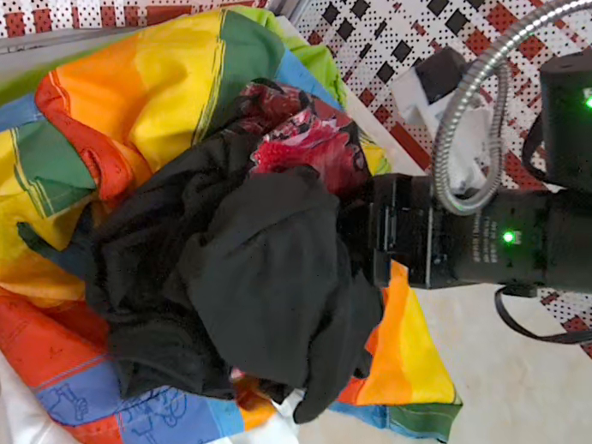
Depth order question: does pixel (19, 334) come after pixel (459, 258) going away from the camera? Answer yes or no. no
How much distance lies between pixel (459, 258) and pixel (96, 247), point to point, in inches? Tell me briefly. Approximately 8.5 inches.
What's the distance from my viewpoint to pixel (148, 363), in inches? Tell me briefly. Close to 11.1 inches.
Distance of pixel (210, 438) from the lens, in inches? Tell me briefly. Somewhere near 12.4 inches.
